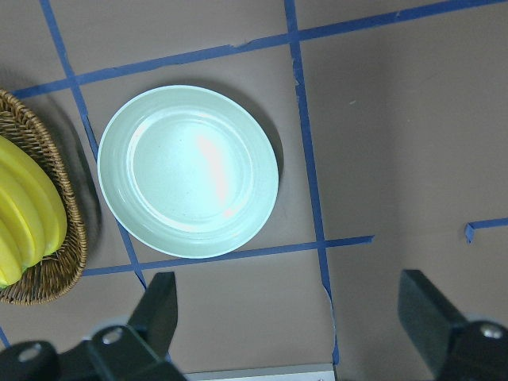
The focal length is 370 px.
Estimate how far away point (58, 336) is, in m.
0.535
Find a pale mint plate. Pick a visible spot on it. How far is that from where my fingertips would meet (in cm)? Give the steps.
Where the fingertips would meet: at (286, 279), depth ≈ 15.9 cm
Pale mint plate: at (187, 164), depth ≈ 41.4 cm
Forward = object depth - fingertip depth = 41.4 - 15.9 = 25.5 cm
Right of the fingertips ≈ -9.2 cm
Down from the fingertips ≈ -6.6 cm
Straight-line distance = √(forward² + right² + down²) = √(25.5² + (-9.2)² + (-6.6)²) = 27.9 cm
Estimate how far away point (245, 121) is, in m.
0.380
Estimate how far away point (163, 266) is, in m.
0.476
